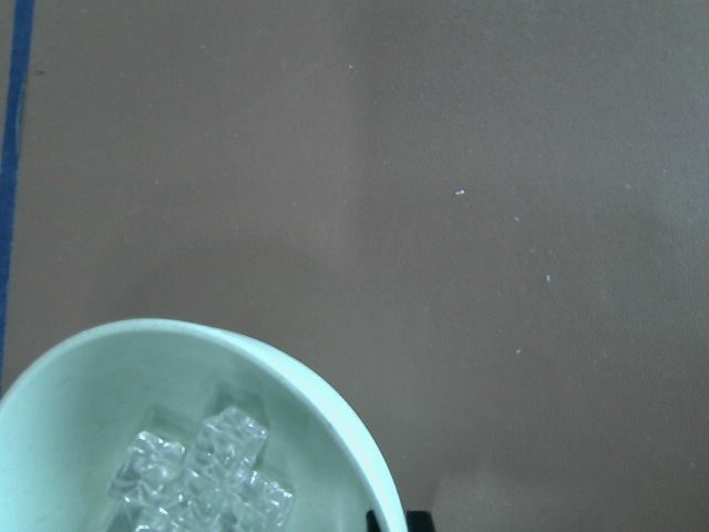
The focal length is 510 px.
The surface at <101, 412> — depth? approximately 17.3 centimeters
Roughly how far is the surface at <34, 181> from the surface at <127, 169> in the actual scene? approximately 4.5 centimeters
Can you estimate how far the surface at <458, 223> is from the surface at <156, 306>? approximately 11.9 centimeters
How far from the camera would you say the surface at <34, 181> is? approximately 21.4 centimeters
How far off is the surface at <166, 204> from whoever took this picture? approximately 20.0 centimeters
Depth to the surface at <296, 108>, please. approximately 18.9 centimeters
